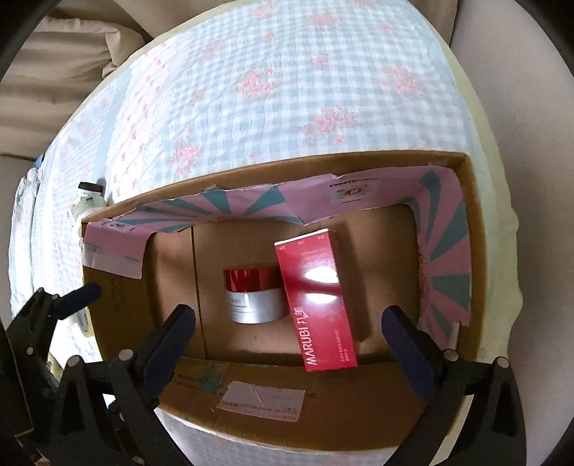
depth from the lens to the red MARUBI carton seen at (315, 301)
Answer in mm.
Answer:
145 millimeters.
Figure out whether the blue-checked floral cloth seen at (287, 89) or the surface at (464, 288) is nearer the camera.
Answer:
The surface at (464, 288).
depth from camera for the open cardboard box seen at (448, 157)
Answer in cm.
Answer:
7.8 centimeters.
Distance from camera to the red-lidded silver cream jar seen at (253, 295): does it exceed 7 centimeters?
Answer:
Yes.
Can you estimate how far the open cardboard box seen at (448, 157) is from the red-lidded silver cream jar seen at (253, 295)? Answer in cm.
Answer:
14.7 centimeters.
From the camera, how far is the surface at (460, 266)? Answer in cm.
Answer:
8.9 centimeters.
